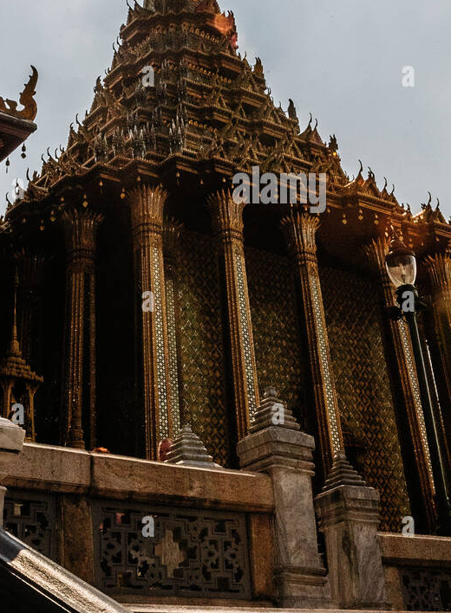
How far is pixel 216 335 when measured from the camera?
1793 centimetres

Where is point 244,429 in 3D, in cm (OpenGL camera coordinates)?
(32, -205, -1546)

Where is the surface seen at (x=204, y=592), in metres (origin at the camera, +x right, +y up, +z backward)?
(-0.13, -1.79, -5.94)

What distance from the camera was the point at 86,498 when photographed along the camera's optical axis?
565 cm

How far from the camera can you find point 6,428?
397 centimetres

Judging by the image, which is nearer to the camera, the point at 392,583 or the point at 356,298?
the point at 392,583

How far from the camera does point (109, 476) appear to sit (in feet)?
18.8

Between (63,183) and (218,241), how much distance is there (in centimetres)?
300

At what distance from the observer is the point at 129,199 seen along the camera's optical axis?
54.8ft

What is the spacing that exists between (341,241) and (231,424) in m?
5.78

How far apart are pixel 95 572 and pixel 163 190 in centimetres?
1200

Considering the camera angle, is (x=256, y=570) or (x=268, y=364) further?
(x=268, y=364)

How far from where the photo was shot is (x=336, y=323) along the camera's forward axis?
2023 centimetres

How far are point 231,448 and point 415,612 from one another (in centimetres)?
951

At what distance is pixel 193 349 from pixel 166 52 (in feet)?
26.6

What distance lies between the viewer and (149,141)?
17.6 meters

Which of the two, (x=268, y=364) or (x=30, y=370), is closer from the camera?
(x=30, y=370)

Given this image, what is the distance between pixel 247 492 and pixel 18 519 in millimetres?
1753

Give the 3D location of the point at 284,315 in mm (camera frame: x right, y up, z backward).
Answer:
(1253, -185, -19497)

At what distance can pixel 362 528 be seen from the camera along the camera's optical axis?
7.31 m

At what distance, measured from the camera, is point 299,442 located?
7008 mm

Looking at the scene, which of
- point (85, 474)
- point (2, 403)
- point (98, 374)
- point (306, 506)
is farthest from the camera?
point (98, 374)

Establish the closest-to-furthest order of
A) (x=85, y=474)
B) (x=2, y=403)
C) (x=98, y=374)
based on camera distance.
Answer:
(x=85, y=474), (x=2, y=403), (x=98, y=374)
